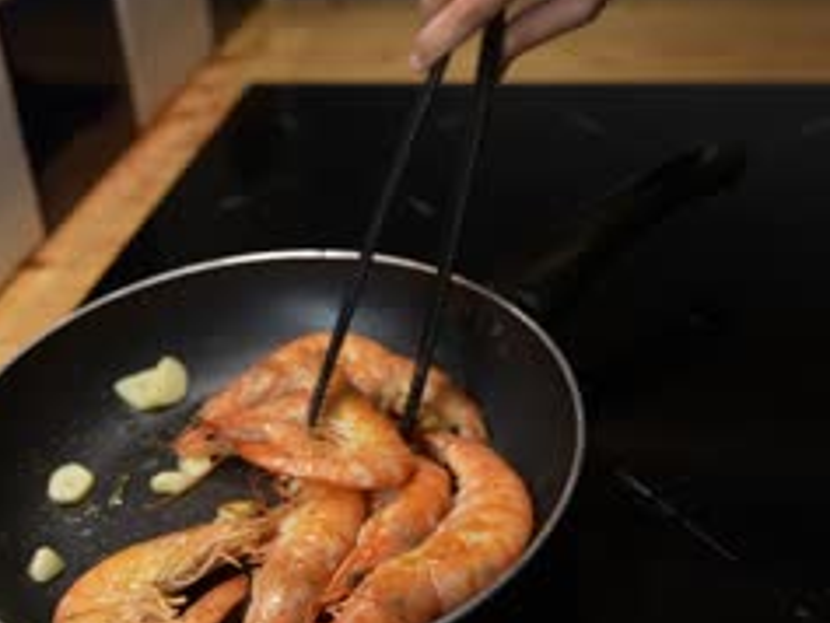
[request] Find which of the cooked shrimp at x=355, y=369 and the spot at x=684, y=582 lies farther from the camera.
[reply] the cooked shrimp at x=355, y=369
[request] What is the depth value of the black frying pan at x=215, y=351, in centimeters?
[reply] 91.2 cm
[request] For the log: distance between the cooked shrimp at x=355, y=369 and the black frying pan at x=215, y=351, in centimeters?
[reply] 8.5 cm
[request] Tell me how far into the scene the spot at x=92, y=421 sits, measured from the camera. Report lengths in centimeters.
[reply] 86.7 cm
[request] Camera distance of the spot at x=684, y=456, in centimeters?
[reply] 80.7 cm
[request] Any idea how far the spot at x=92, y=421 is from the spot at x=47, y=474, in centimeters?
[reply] 3.7 cm
